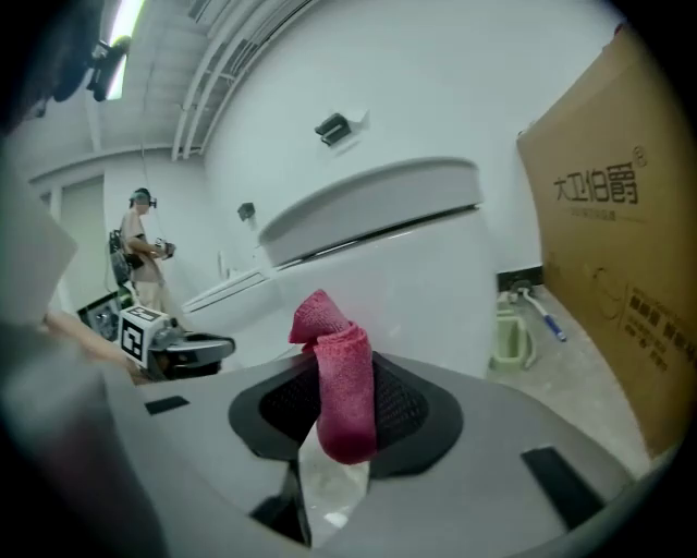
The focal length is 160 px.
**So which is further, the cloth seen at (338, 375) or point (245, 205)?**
Looks like point (245, 205).

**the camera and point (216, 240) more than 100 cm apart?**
yes

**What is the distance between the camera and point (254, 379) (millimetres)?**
65 mm, roughly.

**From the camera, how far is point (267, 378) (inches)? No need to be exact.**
3 in.

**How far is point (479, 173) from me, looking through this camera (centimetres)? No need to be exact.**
Somewhere near 53 cm.

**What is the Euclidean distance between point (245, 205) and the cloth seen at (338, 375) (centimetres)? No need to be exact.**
Straight line: 173 cm.

